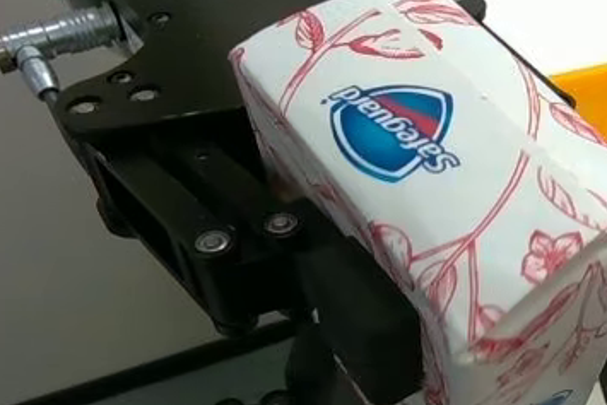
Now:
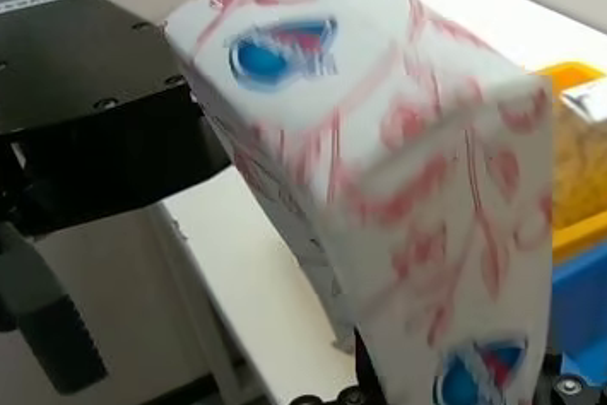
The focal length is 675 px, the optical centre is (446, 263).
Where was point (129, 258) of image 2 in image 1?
hidden
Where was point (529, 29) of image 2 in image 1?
out of view
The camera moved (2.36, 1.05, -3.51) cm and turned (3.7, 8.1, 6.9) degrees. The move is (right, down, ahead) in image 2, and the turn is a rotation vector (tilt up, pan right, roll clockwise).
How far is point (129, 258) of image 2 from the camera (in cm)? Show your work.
Same point in image 1: hidden, so can't triangulate
Depth by eye ≈ 106.8 cm
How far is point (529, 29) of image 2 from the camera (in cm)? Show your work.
Same point in image 1: out of view, so can't triangulate
Depth by eye ≈ 73.3 cm
